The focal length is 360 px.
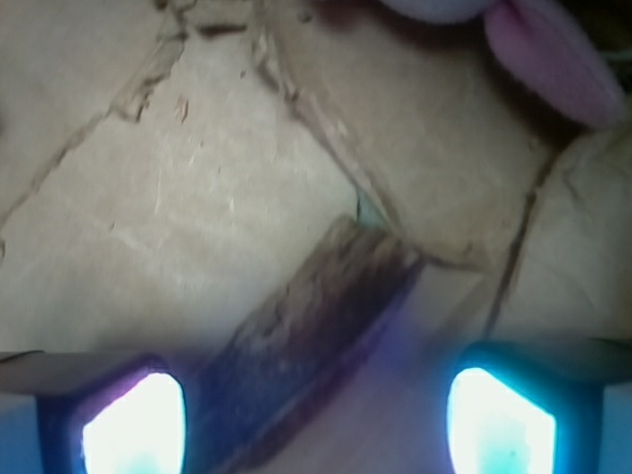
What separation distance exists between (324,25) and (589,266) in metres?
0.088

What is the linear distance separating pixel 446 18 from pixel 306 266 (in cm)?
6.0

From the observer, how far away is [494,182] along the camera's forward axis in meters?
0.086

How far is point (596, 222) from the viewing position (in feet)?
0.285

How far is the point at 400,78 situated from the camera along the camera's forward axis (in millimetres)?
84

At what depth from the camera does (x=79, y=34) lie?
3.09 inches

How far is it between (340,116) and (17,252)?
0.267ft

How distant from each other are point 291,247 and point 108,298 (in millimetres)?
44

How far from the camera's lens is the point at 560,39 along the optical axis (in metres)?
0.066

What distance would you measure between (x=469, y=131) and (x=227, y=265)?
0.065 m

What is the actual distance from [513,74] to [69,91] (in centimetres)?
10.2

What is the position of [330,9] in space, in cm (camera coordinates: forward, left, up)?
(8.3, -0.3, 5.3)

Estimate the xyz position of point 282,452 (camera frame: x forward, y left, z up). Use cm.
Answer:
(8.1, 0.8, -5.1)

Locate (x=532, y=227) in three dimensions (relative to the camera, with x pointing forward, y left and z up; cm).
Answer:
(8.6, -5.3, 0.2)

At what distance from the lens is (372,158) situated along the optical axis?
0.274 ft

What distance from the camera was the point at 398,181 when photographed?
0.276ft

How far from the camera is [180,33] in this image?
0.263 ft

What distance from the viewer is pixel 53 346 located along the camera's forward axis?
7.7cm
